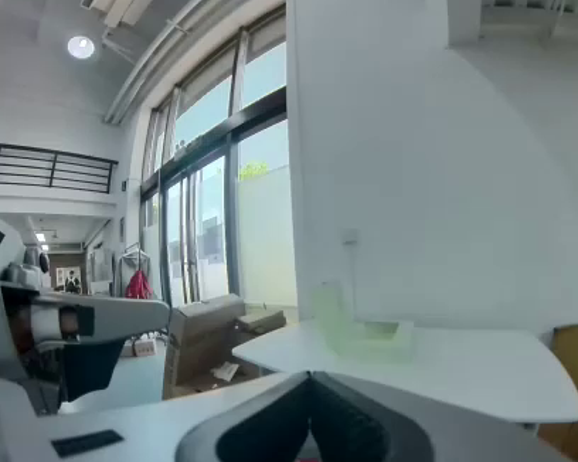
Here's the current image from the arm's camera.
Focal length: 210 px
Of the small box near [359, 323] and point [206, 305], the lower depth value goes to the small box near [359, 323].
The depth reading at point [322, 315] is 72.7 cm.
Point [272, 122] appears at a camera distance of 211.8 cm.
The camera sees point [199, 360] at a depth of 103.6 cm.
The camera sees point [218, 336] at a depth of 116.0 cm.
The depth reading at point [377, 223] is 109.4 cm.
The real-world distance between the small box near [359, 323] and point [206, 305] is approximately 81.1 cm.
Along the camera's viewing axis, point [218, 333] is 115.4 cm out.
